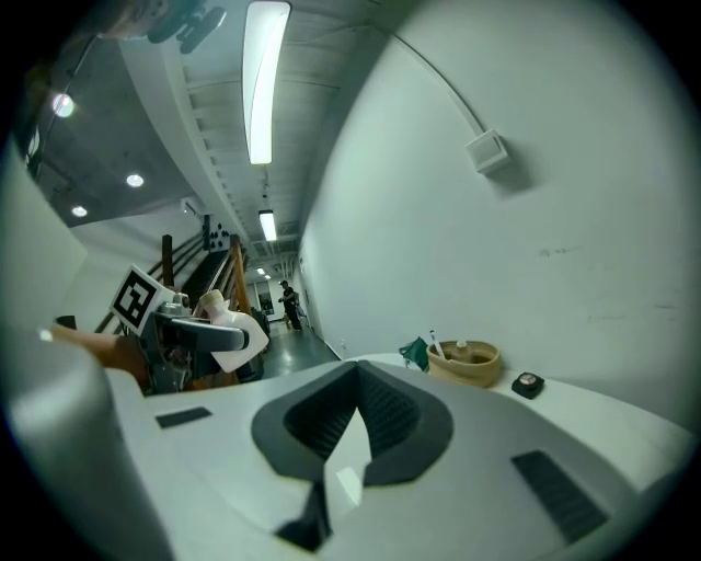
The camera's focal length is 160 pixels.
What distance separates pixel (448, 304) from the camera?
Answer:
Roughly 537 millimetres.
From this vantage point, how far off is pixel (330, 274)?
Answer:
Roughly 1824 millimetres.
Tell me the distance between the camera and pixel (380, 318).
Answer:
Roughly 996 millimetres.
Can you see whether pixel (269, 311) or pixel (374, 351) is farther from the camera?
Answer:
Pixel (269, 311).
Tell me the distance between the camera and pixel (426, 312).
Answer:
Roughly 643 millimetres.
Estimate, in the real 3D scene, the distance from pixel (448, 304) to pixel (330, 274).
Answer:
Roughly 1425 millimetres.
Find the distance between pixel (229, 335) and the camera.
Answer:
Roughly 162 millimetres.
What is the direct line distance between pixel (380, 318) and pixel (374, 351)?
Answer:
Roughly 340 millimetres.
